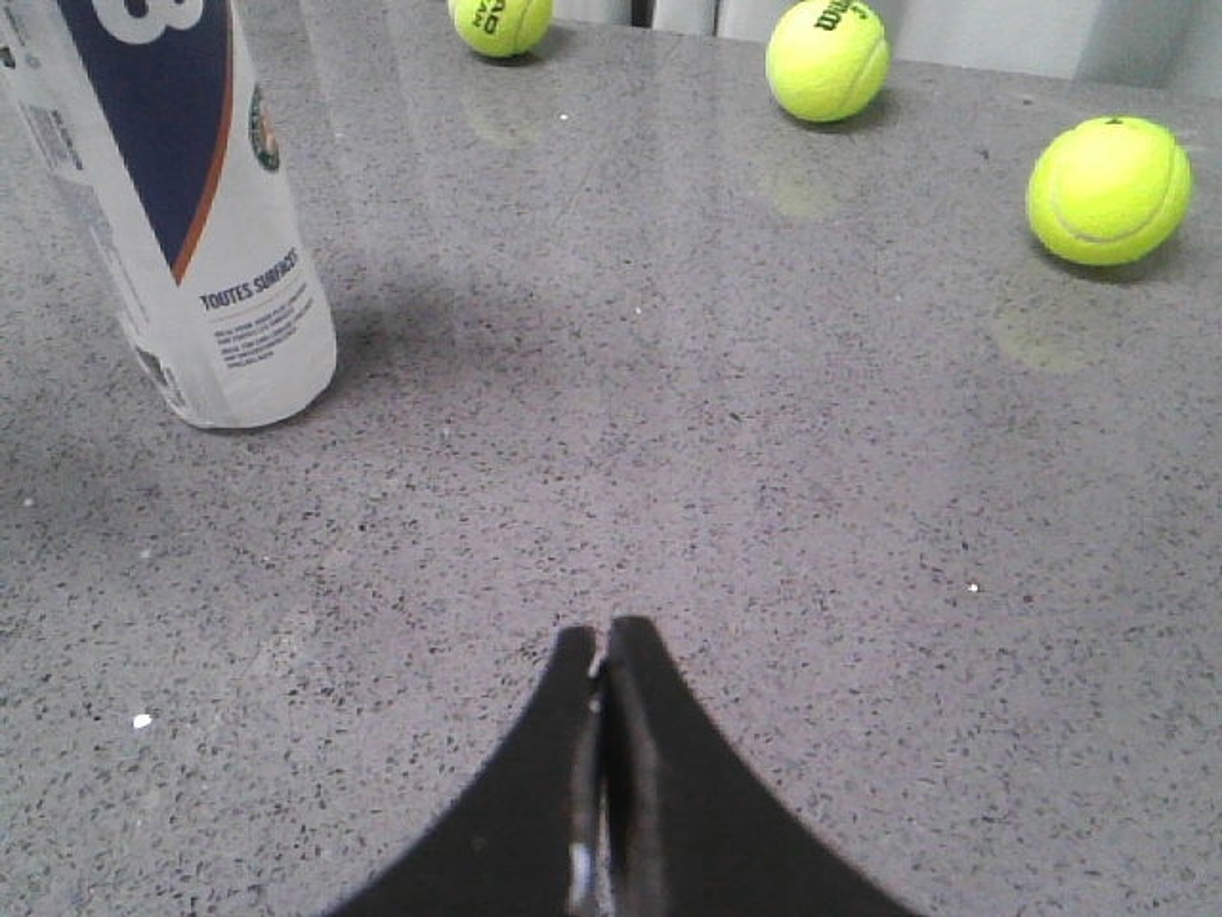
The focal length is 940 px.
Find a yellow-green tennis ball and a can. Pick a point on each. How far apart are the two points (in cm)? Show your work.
Yellow-green tennis ball: at (1110, 190), depth ≈ 40.8 cm
Can: at (138, 96), depth ≈ 27.3 cm
Difference in the image plane ≈ 35.2 cm
Depth difference = 40.8 − 27.3 = 13.5 cm
Straight-line distance = √(difference in the image plane² + depth difference²) = √(35.2² + 13.5²) = 37.7 cm
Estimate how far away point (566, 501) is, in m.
0.351
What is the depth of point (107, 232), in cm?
30.6
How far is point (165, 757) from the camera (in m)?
0.282
